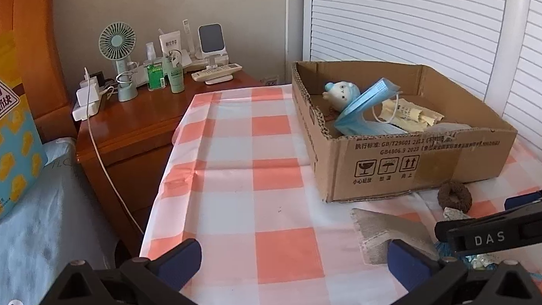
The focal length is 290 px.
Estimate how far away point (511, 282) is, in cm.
7.0
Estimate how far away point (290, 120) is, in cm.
42.7
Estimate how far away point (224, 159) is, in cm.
34.5
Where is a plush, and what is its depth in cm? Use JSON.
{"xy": [342, 94], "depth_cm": 38.4}
